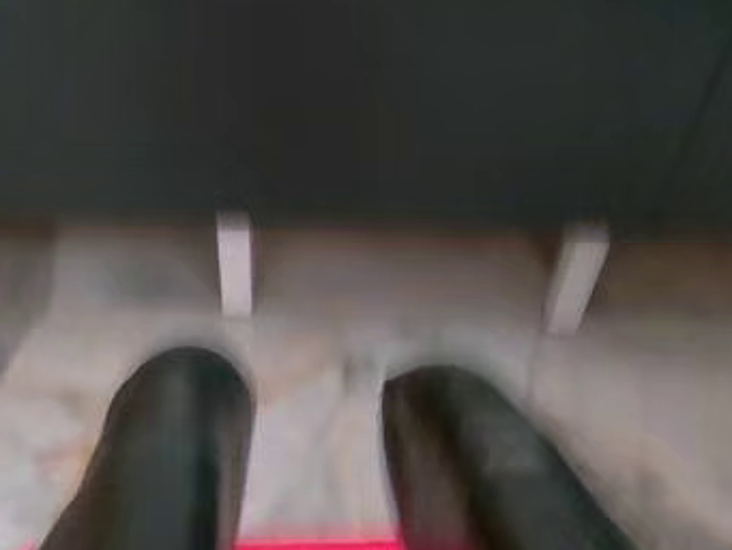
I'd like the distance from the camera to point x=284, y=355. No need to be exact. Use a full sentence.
Along the camera's viewing axis, point x=284, y=355 is 102 cm out.

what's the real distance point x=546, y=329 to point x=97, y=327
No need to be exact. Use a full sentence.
The distance of point x=546, y=329 from point x=97, y=327 is about 56 cm.

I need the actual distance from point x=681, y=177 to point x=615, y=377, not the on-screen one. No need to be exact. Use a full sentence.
The real-world distance between point x=681, y=177 and point x=615, y=377 is approximately 28 cm.

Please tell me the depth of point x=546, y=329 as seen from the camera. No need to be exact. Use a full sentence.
The camera sees point x=546, y=329 at a depth of 109 cm.

